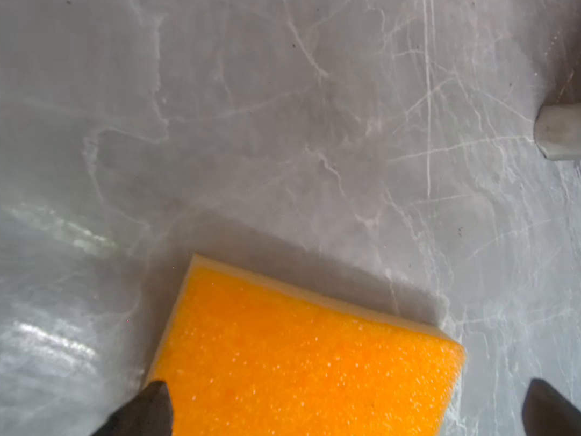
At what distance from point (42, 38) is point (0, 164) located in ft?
0.119

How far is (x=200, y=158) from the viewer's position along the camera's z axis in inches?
5.14

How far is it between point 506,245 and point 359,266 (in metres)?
0.082

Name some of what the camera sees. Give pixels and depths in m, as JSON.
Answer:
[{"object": "metal shelf leg", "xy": [578, 136], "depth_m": 0.143}, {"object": "orange sponge", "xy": [298, 404], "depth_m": 0.133}]

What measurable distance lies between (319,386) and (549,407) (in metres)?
0.075

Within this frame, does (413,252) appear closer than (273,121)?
No

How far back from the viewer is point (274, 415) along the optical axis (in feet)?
0.428

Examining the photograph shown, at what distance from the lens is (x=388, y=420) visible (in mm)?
144

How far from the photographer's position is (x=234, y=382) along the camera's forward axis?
12.4 cm

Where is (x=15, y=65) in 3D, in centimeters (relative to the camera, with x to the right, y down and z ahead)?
(-7.7, -4.1, 11.6)

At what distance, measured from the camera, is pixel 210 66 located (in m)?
0.127

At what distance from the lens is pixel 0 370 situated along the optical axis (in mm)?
127

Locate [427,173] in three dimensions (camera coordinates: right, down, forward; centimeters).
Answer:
(6.1, -1.8, 15.2)

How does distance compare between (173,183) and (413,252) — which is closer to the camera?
(173,183)

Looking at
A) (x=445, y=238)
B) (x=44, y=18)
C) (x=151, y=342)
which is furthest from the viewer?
(x=445, y=238)

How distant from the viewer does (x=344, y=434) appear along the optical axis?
0.140 meters

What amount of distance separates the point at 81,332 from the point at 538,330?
209mm

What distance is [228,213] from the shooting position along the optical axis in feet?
0.445
